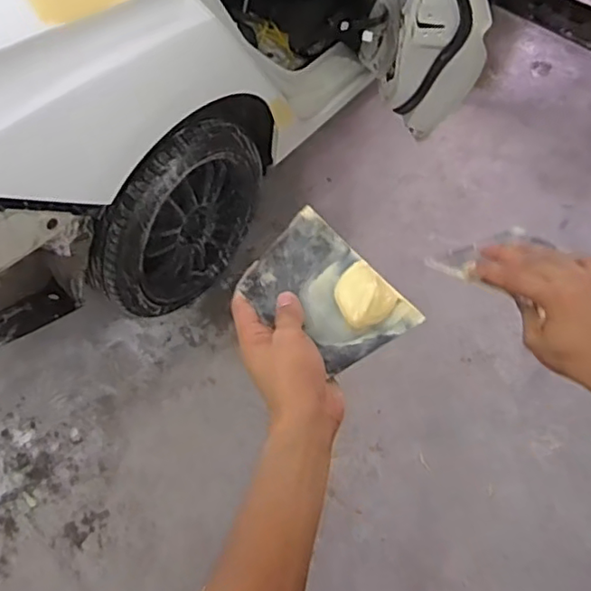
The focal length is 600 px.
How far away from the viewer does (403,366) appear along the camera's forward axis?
6.395 feet

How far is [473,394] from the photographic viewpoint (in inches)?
73.88

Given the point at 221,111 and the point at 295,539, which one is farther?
the point at 221,111

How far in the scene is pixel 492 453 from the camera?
72.23 inches

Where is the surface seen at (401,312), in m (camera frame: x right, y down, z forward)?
(0.088, 0.014, 0.496)

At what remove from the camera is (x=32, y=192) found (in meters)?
1.172

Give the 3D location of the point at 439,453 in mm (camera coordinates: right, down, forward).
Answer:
(414, 453, 1711)

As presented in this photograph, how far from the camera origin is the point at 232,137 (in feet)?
5.406

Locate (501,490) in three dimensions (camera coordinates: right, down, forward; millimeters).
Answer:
(569, 537, 1643)

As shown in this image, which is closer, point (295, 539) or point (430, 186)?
point (295, 539)

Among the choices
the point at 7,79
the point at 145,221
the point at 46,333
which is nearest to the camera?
the point at 7,79

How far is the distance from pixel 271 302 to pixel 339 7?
1.935 meters

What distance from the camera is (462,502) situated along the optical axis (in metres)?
1.640

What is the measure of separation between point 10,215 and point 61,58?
32.7 centimetres

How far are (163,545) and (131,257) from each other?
29.79 inches

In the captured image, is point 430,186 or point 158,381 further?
point 430,186

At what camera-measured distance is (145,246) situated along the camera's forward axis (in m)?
1.547

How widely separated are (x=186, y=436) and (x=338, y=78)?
1.317 m

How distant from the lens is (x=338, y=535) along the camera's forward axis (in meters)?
1.557

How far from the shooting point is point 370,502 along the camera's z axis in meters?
1.626

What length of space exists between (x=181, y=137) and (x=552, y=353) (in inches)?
47.38

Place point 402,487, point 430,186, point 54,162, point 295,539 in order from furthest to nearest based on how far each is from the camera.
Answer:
point 430,186 > point 402,487 > point 54,162 > point 295,539

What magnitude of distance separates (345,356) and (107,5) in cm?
95.1
